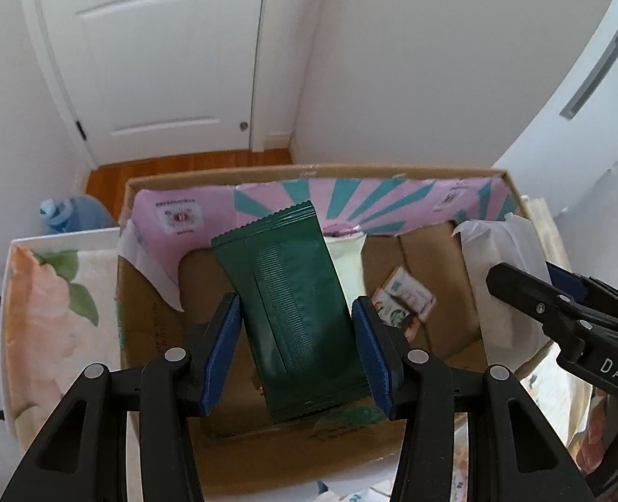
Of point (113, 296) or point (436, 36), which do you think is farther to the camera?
point (436, 36)

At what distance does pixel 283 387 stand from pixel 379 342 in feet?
0.16

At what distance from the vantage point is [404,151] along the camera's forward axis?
48.0 cm

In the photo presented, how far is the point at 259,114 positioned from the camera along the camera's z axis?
1060 millimetres

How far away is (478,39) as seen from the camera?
246 mm

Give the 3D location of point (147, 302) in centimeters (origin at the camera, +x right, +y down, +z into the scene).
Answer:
(-9.1, 3.1, 14.1)

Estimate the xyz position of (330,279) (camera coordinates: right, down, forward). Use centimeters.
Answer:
(0.9, 1.2, 12.4)

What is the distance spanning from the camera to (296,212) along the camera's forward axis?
5.21 inches

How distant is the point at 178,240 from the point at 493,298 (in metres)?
0.21

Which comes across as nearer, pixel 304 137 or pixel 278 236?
pixel 278 236

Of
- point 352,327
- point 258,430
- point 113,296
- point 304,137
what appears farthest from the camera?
point 304,137

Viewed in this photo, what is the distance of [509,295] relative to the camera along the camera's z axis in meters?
0.12

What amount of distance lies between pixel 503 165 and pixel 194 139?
1153mm

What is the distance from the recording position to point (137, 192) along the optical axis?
0.14 metres

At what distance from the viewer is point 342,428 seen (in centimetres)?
15.5

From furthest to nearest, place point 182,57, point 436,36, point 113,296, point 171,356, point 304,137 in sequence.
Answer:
point 304,137 → point 182,57 → point 436,36 → point 113,296 → point 171,356

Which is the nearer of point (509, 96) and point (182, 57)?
point (509, 96)

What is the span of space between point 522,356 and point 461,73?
1.202 feet

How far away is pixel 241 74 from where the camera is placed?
2.830ft

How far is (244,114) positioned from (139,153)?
1.681 feet

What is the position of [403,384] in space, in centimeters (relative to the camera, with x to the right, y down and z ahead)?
(2.7, 3.8, 7.2)

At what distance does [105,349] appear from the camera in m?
0.19

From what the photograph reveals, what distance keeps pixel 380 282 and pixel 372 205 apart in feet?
0.26
